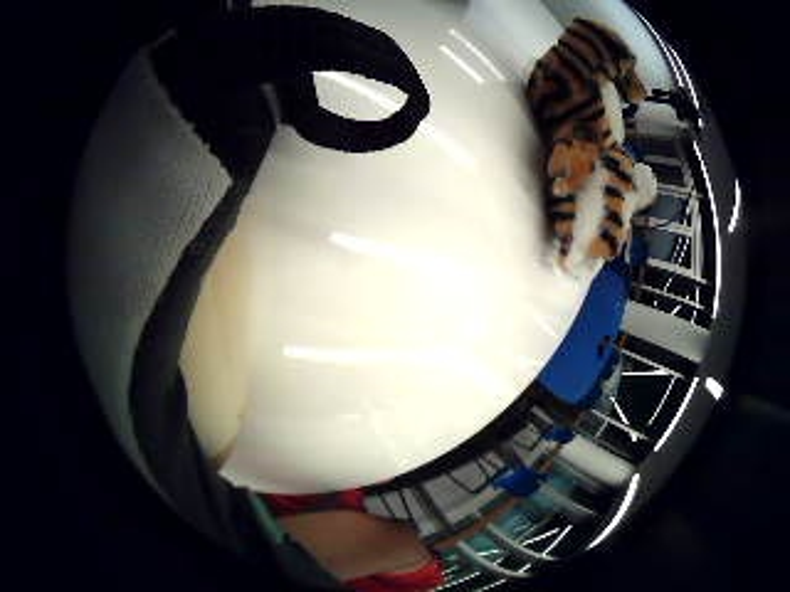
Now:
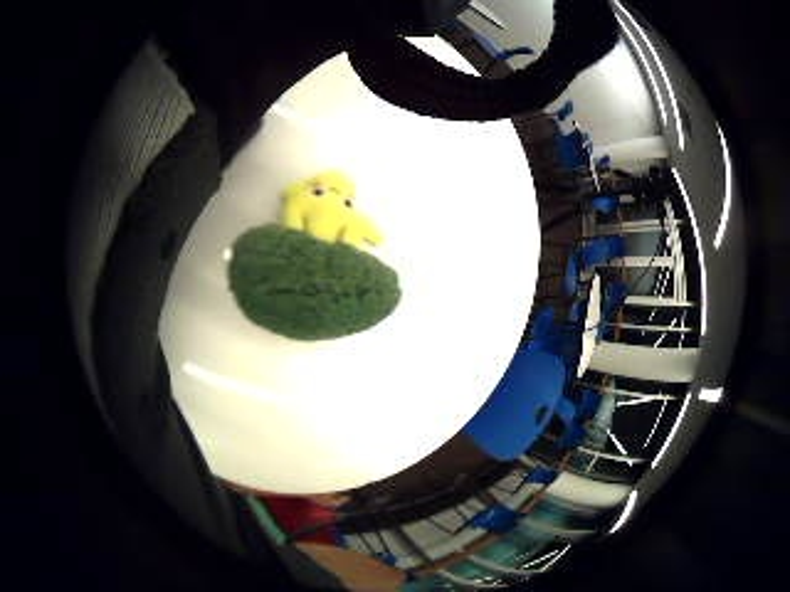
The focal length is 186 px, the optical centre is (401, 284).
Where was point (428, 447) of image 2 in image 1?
[542, 358]
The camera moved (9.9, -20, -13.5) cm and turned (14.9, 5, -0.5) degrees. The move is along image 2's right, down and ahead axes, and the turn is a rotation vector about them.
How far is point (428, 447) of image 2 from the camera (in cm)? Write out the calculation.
In image 1: (542, 358)
Lens distortion: too large to triangulate
Estimated depth ≈ 30.1 cm
